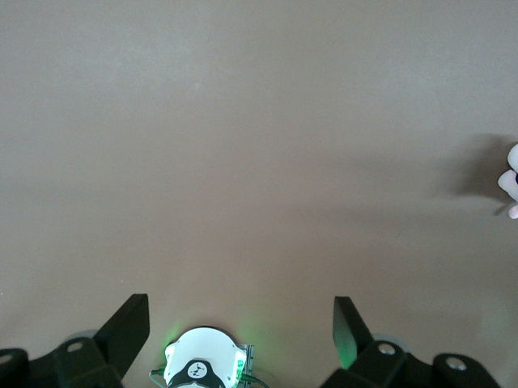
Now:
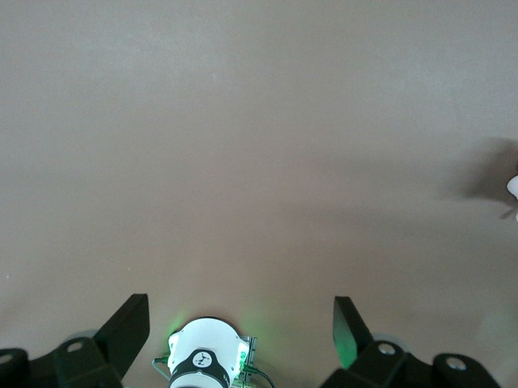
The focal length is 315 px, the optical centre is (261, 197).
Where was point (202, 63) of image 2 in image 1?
[184, 73]
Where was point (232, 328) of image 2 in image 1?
[228, 337]
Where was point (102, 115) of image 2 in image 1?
[88, 129]
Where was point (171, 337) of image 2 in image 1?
[167, 348]
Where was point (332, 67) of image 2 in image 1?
[313, 71]
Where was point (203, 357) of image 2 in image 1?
[198, 368]
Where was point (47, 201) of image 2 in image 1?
[38, 217]
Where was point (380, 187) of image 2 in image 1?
[370, 189]
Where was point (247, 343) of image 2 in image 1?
[244, 352]
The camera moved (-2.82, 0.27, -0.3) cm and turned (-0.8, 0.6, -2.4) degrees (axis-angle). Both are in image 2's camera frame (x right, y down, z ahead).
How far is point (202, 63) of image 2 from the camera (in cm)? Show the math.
Match in image 1: (184, 73)
Lens distortion: small
Without the rotation = (184, 73) rotated by (0.8, -0.6, 2.4) degrees = (185, 64)
Shift in x = 185 − 202 = -17 px
Pixels from centre = 185 − 261 = -76 px
Depth = (focal length × move right − pixels from centre × move ahead) / shift = (315 × (-2.82) − (-76) × (-0.3)) / (-17) = (-888.3 − 22.8) / (-17) = -911.1 / (-17) = 53.6 cm
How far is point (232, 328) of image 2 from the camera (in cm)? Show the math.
Match in image 1: (228, 337)
Lens distortion: small
Without the rotation = (228, 337) rotated by (0.8, -0.6, 2.4) degrees = (219, 330)
Shift in x = 219 − 232 = -13 px
Pixels from centre = 219 − 261 = -42 px
Depth = (focal length × move right − pixels from centre × move ahead) / shift = (315 × (-2.82) − (-42) × (-0.3)) / (-13) = (-888.3 − 12.6) / (-13) = -900.9 / (-13) = 69.3 cm
